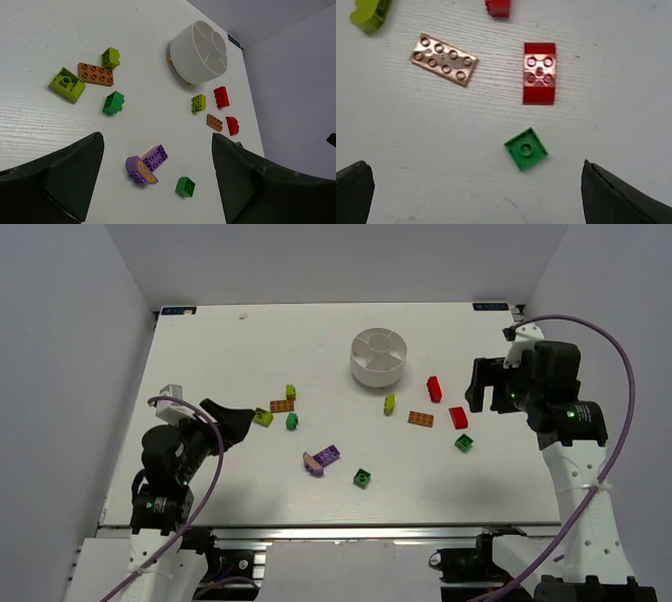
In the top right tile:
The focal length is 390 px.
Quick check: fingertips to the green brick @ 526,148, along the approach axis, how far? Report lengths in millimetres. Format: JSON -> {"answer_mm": 142}
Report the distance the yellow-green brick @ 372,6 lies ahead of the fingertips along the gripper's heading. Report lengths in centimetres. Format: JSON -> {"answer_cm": 24.7}
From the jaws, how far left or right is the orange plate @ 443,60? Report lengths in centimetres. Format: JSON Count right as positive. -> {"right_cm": -4.5}
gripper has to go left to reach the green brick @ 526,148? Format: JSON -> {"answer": false}
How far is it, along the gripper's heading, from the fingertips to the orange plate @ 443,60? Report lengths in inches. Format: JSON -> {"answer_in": 8.7}
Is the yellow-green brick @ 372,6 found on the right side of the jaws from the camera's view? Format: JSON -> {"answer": false}
